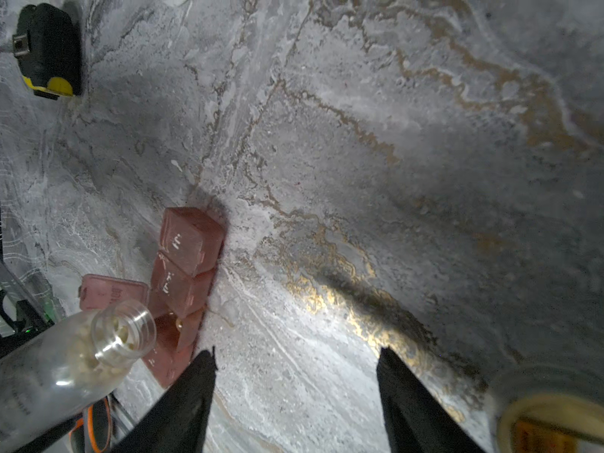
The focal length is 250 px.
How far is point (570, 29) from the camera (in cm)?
7.8
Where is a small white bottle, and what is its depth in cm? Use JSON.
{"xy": [58, 373], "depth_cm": 13.4}
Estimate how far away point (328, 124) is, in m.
0.122
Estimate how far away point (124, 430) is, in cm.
26.1
